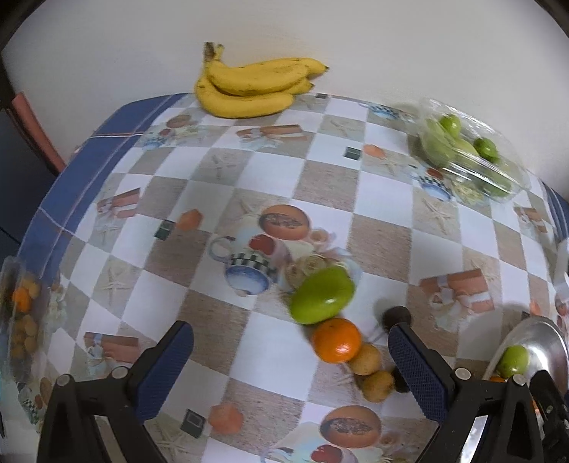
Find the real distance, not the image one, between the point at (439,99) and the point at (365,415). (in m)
0.461 m.

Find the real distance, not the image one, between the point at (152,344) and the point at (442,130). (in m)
0.434 m.

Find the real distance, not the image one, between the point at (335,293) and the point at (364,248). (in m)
0.072 m.

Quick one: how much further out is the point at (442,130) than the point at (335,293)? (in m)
0.088 m.

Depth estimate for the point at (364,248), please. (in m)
0.216 m.

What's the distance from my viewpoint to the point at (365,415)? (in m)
0.140 m.

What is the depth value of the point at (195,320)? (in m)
0.191 m.

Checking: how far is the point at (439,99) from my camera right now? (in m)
0.296 m.

